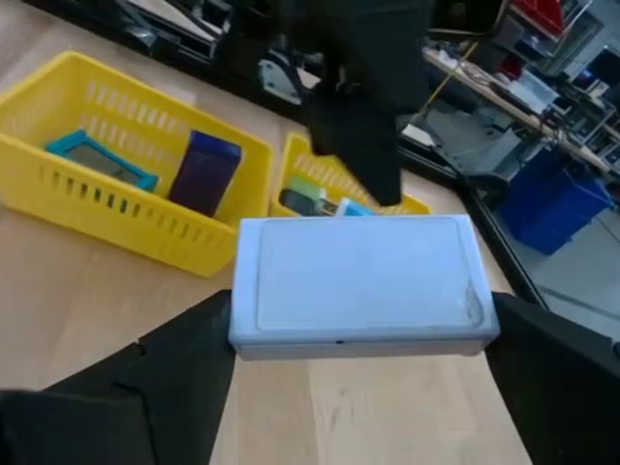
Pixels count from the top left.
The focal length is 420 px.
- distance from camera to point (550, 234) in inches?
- 116.6 inches
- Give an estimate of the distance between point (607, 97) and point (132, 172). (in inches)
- 218.4 inches
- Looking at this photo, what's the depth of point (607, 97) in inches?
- 175.5 inches
